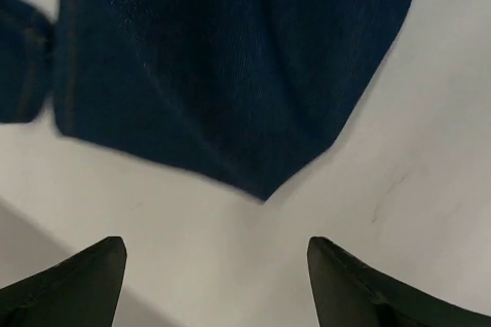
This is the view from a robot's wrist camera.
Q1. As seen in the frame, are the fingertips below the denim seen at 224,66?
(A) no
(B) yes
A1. B

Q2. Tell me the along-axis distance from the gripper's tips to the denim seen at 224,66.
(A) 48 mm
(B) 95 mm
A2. B

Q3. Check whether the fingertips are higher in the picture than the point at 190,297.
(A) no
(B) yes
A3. B

